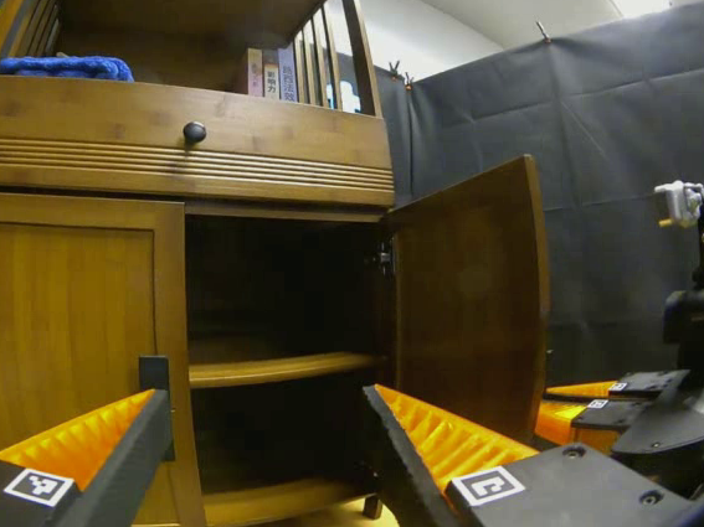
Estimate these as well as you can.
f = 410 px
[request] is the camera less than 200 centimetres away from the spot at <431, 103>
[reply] yes
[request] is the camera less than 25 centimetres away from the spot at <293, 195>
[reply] no
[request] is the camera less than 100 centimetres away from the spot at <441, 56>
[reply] no
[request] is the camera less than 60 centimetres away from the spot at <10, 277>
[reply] yes
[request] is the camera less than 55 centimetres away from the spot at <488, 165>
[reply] no
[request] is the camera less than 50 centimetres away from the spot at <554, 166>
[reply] no
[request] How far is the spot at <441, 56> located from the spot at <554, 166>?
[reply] approximately 148.8 centimetres
